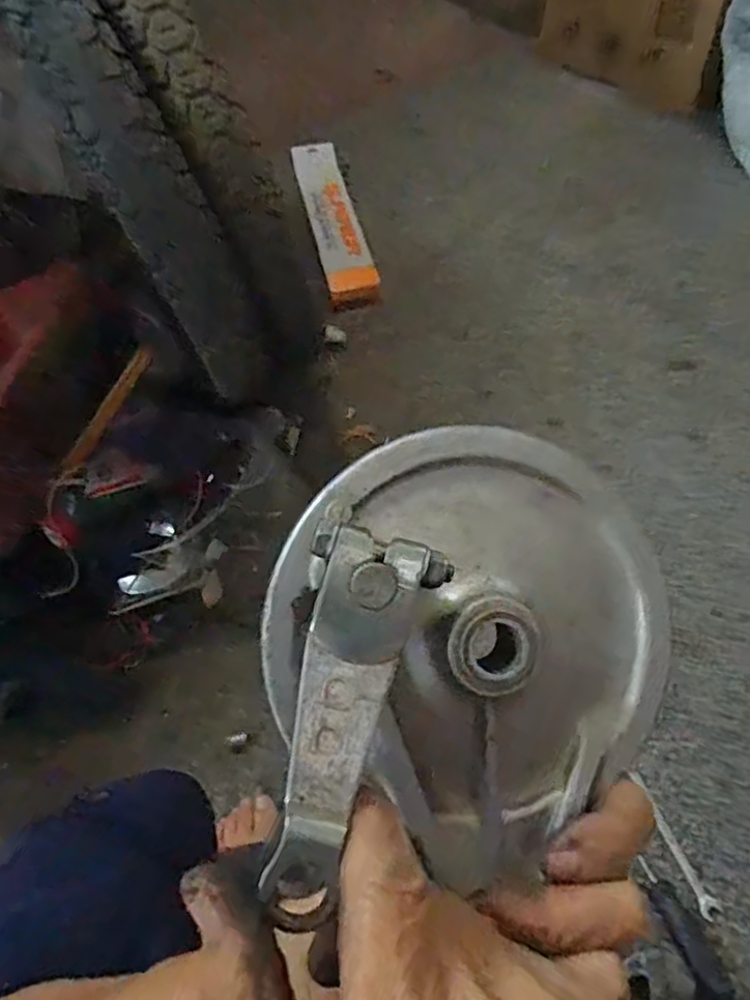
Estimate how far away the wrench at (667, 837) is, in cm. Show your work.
Edges: (636, 772), (715, 920)
Actual span across the view: about 16.4 cm
Span in the image = sqrt((715 - 636)^2 + (920 - 772)^2) = 168 px
Focal length: about 700 px
Depth = focal length * actual span / span in the image = 700 * 16.4 / 168 = 68.3 cm
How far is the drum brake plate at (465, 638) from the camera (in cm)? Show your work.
Edges: (465, 426), (465, 897)
Actual span across the view: about 15.1 cm
Span in the image = 897 - 426 = 471 px
Depth = focal length * actual span / span in the image = 700 * 15.1 / 471 = 22.4 cm
